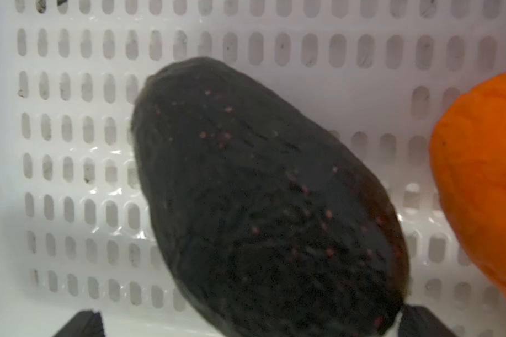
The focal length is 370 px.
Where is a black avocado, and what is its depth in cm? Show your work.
Location: (273, 216)
Edge pixels: (181, 291), (334, 137)
Span in pixels = √((334 - 181)² + (291 - 137)²) = 217 px
Actual span ≈ 5.4 cm
Depth = focal length · actual span / span in pixels = 370 · 5.4 / 217 = 9.2 cm
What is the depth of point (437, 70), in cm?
12.9
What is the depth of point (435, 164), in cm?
10.7
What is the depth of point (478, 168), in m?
0.09
